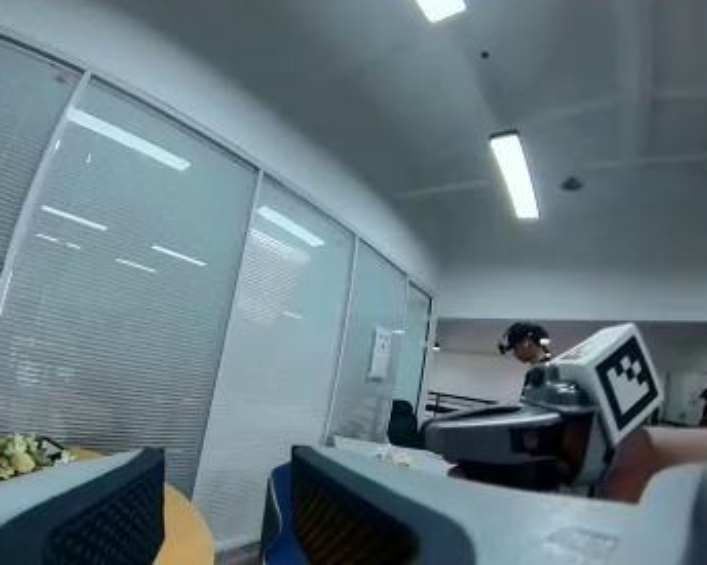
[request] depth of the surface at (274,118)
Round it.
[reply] Roughly 2.0 m.
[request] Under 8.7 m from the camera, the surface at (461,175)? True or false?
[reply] true
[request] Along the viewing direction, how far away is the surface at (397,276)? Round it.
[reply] The surface at (397,276) sits about 3.4 m away.
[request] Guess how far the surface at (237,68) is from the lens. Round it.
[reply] It's roughly 1.7 m from the lens.
